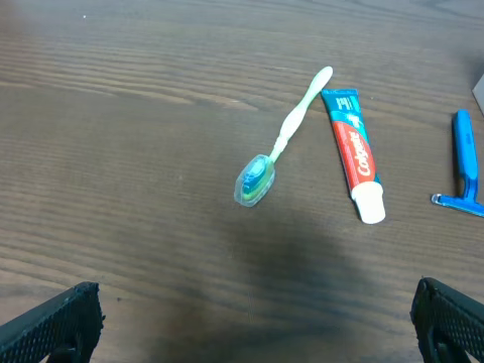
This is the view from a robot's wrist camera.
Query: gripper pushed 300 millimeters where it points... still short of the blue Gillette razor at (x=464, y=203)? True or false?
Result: false
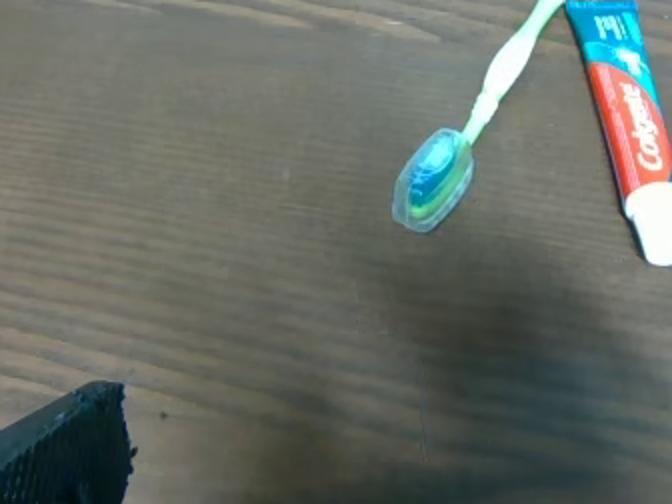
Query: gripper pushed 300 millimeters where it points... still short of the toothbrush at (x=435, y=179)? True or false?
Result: false
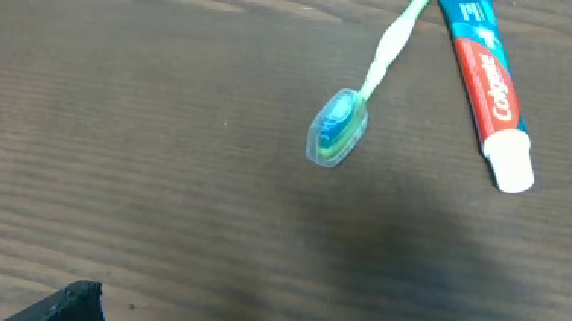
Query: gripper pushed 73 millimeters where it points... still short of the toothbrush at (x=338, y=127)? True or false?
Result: true
